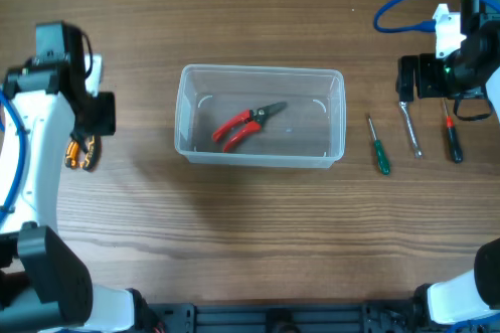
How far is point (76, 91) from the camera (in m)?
0.566
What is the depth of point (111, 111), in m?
0.727
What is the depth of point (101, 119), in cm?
72.3
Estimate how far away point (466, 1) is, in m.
0.590
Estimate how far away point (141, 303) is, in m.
0.704
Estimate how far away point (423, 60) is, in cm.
67.6
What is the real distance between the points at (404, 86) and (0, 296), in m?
0.583
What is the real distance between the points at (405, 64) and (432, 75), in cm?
4.3
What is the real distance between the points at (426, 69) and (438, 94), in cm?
4.0
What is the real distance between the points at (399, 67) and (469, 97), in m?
0.111
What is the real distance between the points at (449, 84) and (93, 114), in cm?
51.7
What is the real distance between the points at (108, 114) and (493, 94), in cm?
54.4
